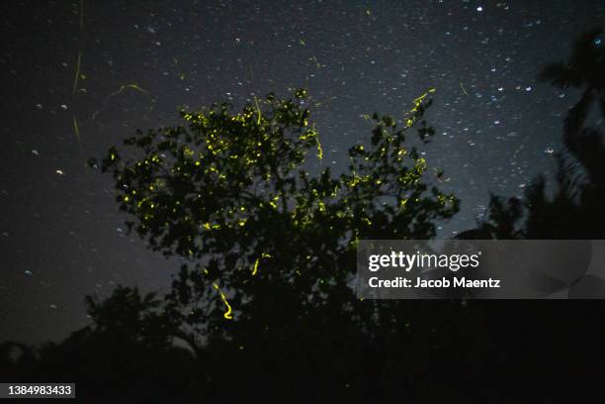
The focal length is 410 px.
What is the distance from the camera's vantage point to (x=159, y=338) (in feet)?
26.4

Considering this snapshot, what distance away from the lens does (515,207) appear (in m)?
9.03

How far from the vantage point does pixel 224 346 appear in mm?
8109

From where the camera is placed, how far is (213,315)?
7.58 meters

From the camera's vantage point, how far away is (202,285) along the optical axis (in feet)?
25.4

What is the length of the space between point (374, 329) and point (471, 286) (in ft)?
7.09

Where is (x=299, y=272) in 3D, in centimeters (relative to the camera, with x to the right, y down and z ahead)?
(-7, 137, 784)

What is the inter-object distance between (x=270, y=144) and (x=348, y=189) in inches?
76.4

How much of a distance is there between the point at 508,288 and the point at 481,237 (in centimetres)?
131

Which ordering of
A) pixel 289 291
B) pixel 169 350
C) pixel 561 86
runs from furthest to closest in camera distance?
1. pixel 561 86
2. pixel 169 350
3. pixel 289 291

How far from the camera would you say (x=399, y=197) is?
8.40 metres

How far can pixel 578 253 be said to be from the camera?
25.6ft

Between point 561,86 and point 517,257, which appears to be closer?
point 517,257

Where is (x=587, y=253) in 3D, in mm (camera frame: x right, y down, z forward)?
(5434, 989, 7723)

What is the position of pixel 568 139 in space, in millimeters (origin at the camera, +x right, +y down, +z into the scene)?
(8412, -1982, 12797)

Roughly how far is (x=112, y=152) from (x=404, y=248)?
20.5ft

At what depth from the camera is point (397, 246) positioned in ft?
26.0

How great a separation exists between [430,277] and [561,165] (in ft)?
13.4

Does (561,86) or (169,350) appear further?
(561,86)

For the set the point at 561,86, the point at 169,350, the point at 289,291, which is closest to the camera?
the point at 289,291

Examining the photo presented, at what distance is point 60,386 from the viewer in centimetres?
745

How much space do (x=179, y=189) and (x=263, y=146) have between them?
1.97 metres
